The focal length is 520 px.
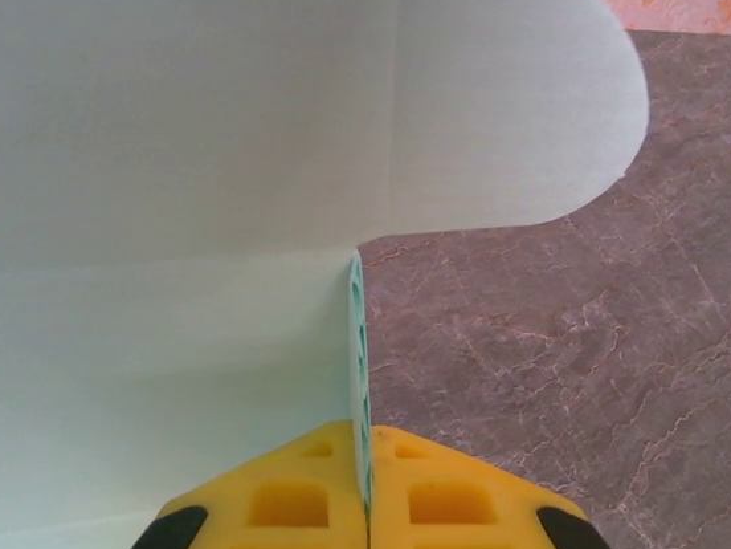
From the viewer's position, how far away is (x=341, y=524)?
0.062 metres

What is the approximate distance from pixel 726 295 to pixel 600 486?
0.130 metres

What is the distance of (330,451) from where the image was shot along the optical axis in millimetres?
81

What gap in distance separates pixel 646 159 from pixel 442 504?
294 millimetres

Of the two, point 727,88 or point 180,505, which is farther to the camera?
point 727,88

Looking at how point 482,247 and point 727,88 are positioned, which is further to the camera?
point 727,88

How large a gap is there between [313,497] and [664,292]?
24.6cm

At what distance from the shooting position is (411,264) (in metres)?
0.246

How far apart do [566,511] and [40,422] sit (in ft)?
0.254

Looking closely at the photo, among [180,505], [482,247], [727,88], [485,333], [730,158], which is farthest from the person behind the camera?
[727,88]

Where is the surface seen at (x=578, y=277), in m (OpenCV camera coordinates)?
(0.106, 0.002, 0.256)

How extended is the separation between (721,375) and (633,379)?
4.6cm

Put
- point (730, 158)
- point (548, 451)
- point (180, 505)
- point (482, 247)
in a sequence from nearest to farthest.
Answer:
1. point (180, 505)
2. point (548, 451)
3. point (482, 247)
4. point (730, 158)

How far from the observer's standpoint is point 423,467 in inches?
2.97

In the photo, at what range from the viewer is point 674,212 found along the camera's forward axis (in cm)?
28.5

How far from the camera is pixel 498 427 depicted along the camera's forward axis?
0.216 metres

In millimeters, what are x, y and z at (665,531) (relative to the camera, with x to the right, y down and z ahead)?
(119, 102, 206)

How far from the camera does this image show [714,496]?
0.215m

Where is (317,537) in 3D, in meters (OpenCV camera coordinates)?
(-0.005, 0.030, 0.060)

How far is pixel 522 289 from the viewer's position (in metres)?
0.248

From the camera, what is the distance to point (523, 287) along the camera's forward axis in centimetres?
24.9
